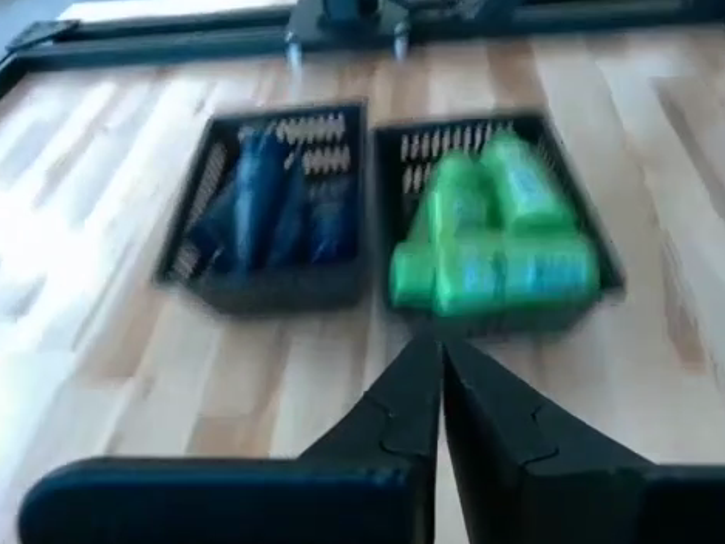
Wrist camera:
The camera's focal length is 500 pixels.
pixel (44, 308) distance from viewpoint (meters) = 0.343
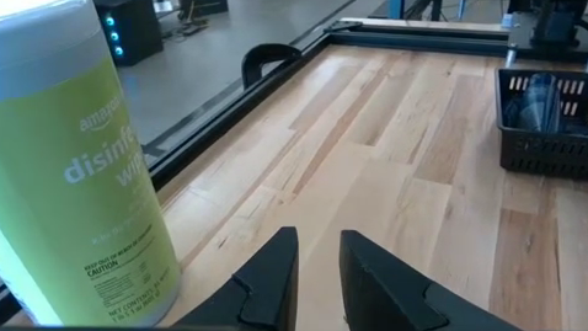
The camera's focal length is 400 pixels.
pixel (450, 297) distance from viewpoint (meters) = 0.068
